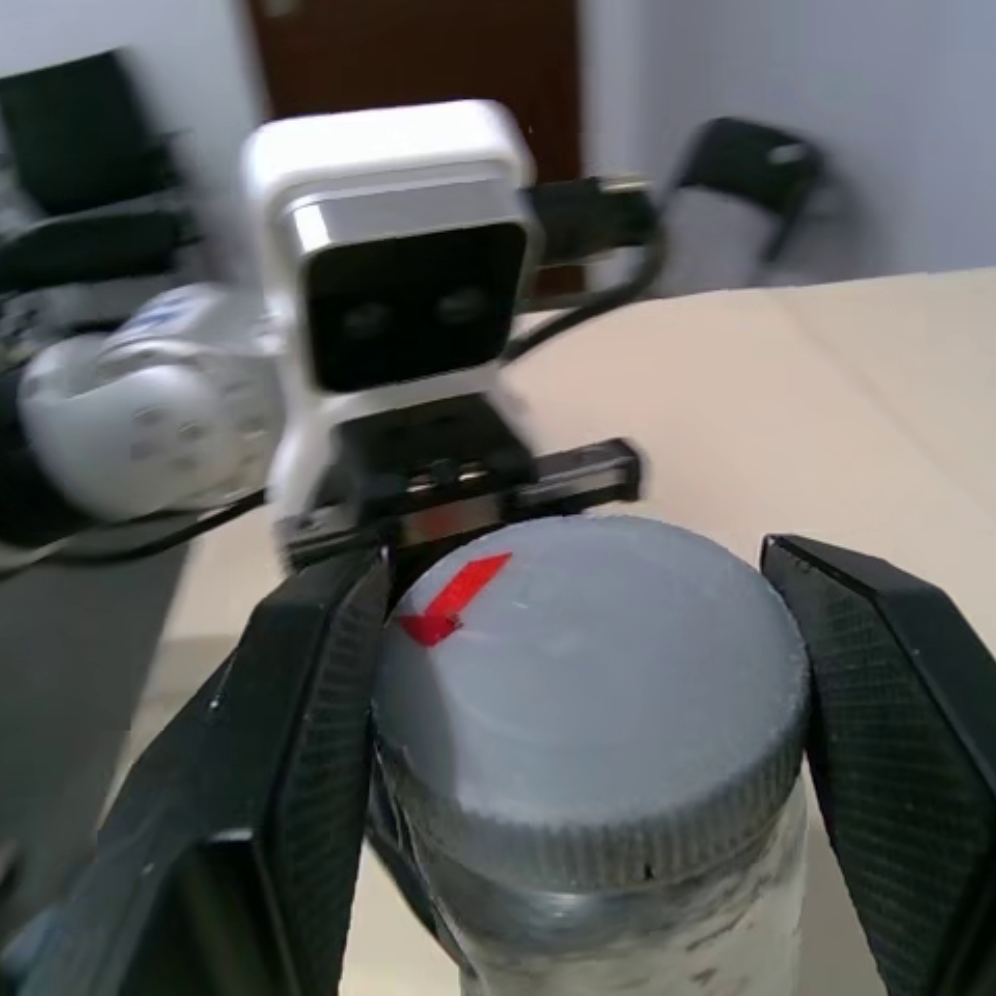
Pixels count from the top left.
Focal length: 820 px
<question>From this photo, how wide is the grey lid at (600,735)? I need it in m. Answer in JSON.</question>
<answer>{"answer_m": 0.043}</answer>
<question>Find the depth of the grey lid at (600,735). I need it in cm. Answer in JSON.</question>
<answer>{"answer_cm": 7.7}</answer>
